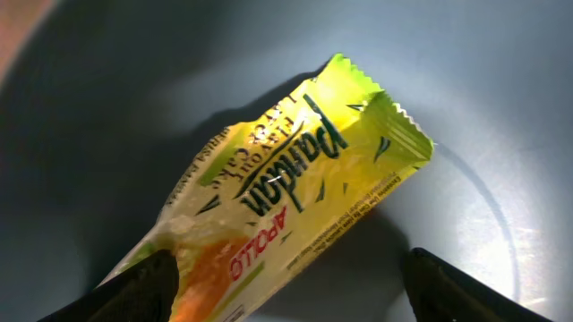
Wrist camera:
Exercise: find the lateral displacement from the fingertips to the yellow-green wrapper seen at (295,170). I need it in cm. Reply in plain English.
Best guess: 0.3 cm right.
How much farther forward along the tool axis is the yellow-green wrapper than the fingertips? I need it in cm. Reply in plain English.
0.9 cm in the pointing direction.
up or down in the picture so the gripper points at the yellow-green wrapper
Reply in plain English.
Up from the camera's view.
